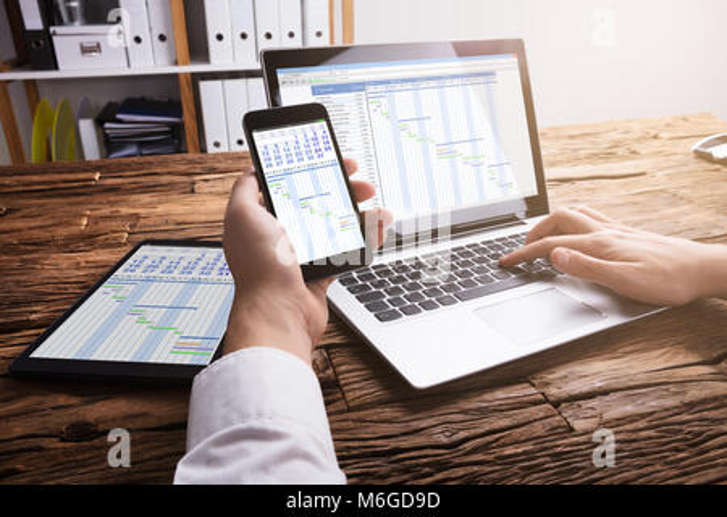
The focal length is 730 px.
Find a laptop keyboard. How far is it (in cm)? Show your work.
Location: (441, 278)
Endpoints: (352, 294), (546, 260)
Apparent span = √((546 − 352)² + (294 − 260)²) = 197 px
True span ≈ 18.7 cm
Distance from the camera = focal length × true span ÷ apparent span = 730 × 18.7 ÷ 197 = 69.3 cm
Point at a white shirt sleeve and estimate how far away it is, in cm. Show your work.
Location: (259, 424)
Endpoints: (189, 416), (330, 432)
Apparent span = √((330 − 189)² + (432 − 416)²) = 142 px
True span ≈ 9.5 cm
Distance from the camera = focal length × true span ÷ apparent span = 730 × 9.5 ÷ 142 = 48.8 cm
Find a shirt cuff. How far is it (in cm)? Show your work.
Location: (256, 395)
Endpoints: (191, 398), (320, 391)
Apparent span = √((320 − 191)² + (398 − 391)²) = 129 px
True span ≈ 8.9 cm
Distance from the camera = focal length × true span ÷ apparent span = 730 × 8.9 ÷ 129 = 50.4 cm
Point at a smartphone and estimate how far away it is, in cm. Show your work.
Location: (307, 188)
Endpoints: (275, 109), (341, 272)
Apparent span = √((341 − 275)² + (272 − 109)²) = 176 px
True span ≈ 16.2 cm
Distance from the camera = focal length × true span ÷ apparent span = 730 × 16.2 ÷ 176 = 67.2 cm
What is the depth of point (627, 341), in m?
0.624
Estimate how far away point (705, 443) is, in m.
0.527
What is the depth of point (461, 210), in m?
0.793
